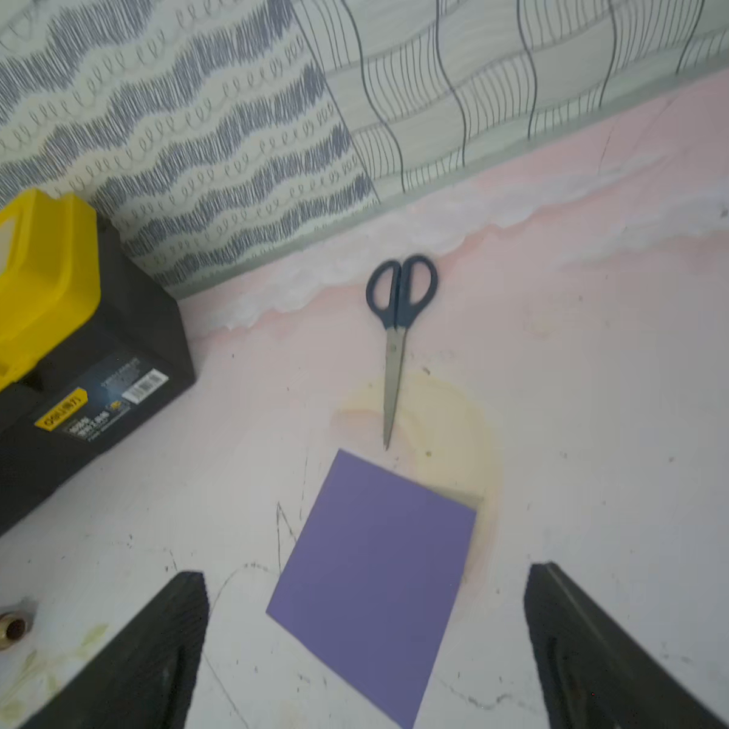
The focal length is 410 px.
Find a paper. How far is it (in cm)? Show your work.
Location: (365, 593)
Edges: (292, 552), (446, 622)
Size in the image = √((446 − 292)² + (622 − 552)²) = 169 px
Actual size ≈ 11.8 cm
Distance = focal length × actual size / size in the image = 410 × 11.8 / 169 = 28.6 cm
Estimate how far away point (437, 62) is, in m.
0.370
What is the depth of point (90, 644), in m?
0.339
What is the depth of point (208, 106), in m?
0.382
